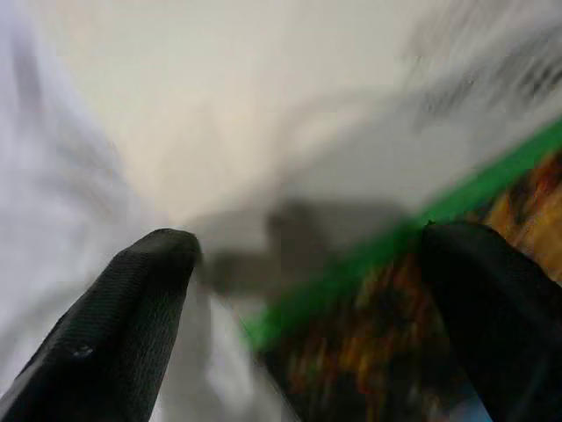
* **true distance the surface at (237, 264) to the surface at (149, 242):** 3.3 cm
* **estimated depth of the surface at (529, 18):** 9.3 cm
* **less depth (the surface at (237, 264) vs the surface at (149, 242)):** The surface at (149, 242)
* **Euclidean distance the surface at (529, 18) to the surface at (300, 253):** 8.9 cm
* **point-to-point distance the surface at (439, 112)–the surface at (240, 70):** 5.7 cm
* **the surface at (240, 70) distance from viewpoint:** 10.1 cm
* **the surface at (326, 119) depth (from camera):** 10.6 cm
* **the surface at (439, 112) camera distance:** 9.8 cm
